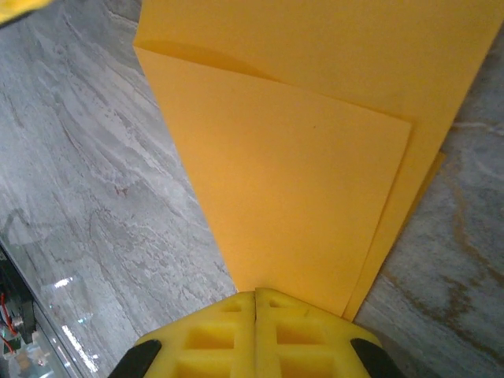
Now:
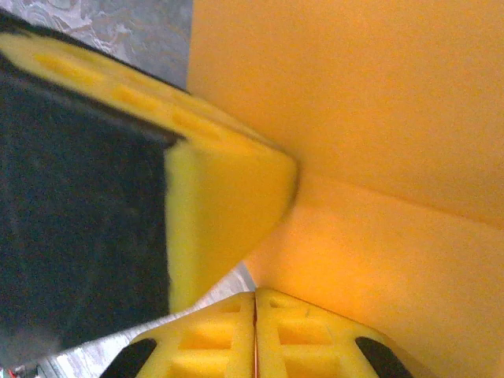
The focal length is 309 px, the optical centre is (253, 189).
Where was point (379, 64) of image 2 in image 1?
out of view
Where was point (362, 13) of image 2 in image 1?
out of view
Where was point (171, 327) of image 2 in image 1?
on the gripper
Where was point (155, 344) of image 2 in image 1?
on the gripper
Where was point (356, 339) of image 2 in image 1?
on the gripper
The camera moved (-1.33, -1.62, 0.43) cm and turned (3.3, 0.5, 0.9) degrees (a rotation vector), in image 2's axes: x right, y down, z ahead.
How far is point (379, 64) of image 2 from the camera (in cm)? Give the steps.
Match in image 1: out of view, so can't triangulate
Estimated depth ≈ 6.3 cm
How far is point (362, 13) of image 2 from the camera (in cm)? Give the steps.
Match in image 1: out of view, so can't triangulate
Estimated depth ≈ 6.4 cm
